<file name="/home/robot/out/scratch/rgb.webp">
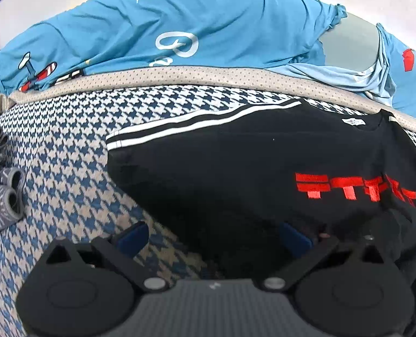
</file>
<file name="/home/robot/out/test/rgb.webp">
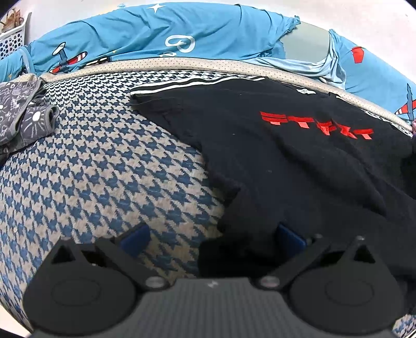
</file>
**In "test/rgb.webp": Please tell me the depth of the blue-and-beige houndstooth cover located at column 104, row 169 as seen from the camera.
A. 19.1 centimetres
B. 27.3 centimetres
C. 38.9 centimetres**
A

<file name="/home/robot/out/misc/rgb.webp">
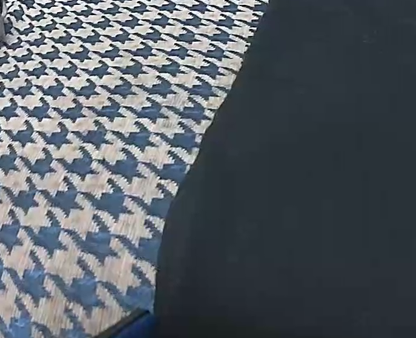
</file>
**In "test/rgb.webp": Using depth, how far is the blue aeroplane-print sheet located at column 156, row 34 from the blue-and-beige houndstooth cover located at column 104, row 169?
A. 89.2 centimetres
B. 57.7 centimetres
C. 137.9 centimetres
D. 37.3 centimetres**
D

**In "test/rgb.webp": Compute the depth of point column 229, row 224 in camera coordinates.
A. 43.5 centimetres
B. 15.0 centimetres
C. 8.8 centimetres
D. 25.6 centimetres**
B

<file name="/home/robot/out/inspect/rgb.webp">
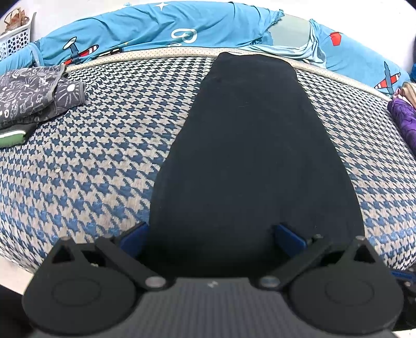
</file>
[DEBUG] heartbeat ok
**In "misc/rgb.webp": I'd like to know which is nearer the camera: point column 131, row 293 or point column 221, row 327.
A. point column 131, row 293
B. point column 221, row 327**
B

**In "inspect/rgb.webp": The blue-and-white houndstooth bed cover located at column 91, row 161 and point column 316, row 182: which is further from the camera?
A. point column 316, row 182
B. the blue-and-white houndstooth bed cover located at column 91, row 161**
B

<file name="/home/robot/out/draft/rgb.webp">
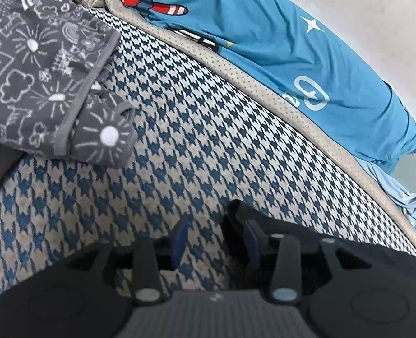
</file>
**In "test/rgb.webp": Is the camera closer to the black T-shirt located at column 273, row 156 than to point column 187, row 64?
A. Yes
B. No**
A

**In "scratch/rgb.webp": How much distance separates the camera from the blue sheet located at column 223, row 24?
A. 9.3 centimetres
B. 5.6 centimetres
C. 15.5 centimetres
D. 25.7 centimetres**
D

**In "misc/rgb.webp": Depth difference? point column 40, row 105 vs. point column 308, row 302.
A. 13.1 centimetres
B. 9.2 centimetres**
A

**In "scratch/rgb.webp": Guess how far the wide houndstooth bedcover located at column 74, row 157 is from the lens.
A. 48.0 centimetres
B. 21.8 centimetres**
B

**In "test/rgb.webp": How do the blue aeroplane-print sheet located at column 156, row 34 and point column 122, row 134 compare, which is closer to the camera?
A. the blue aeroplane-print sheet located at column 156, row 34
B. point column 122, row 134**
B

